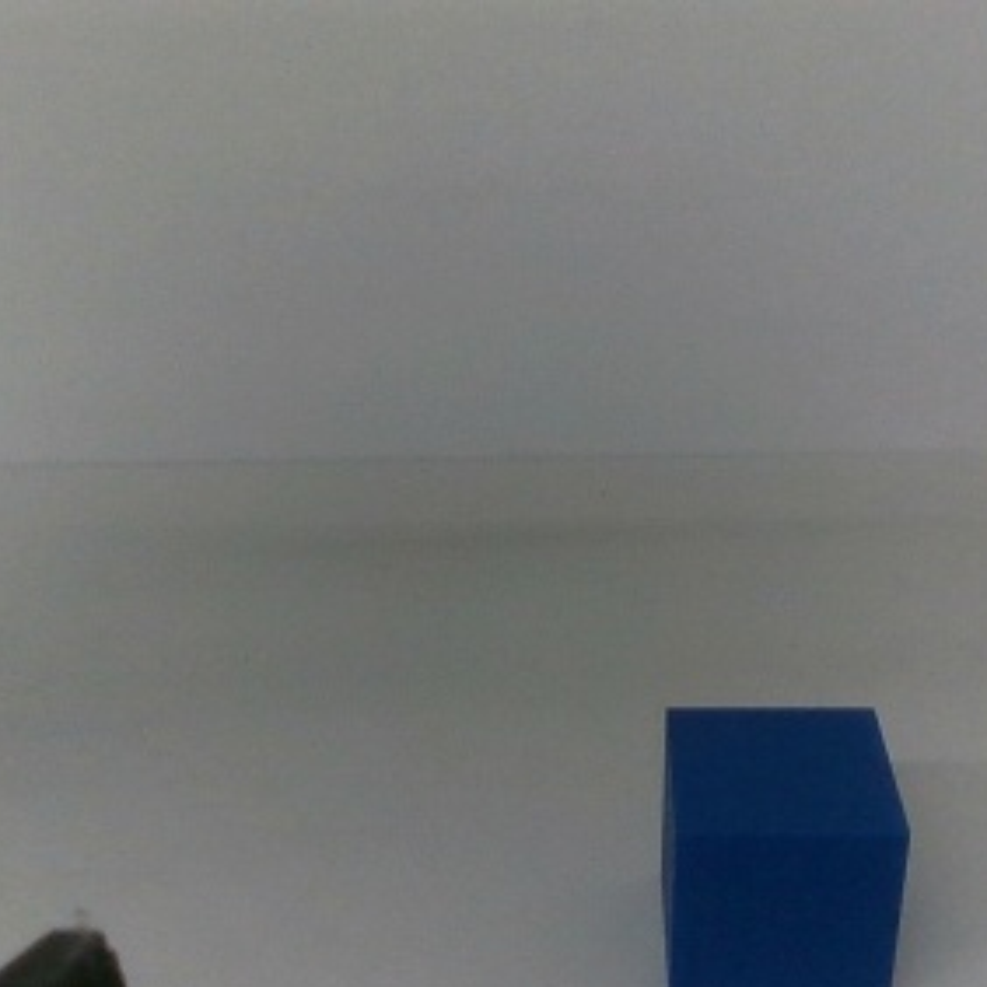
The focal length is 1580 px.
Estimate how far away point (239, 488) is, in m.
0.615
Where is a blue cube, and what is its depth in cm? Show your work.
Pixel: (785, 810)
Edge pixels: (663, 859), (904, 859)
Span in pixels = 904 - 663 = 241 px
Real span ~ 5.0 cm
Depth = focal length * real span / span in pixels = 1580 * 5.0 / 241 = 32.8 cm
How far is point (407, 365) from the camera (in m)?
0.634
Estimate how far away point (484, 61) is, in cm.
57.6
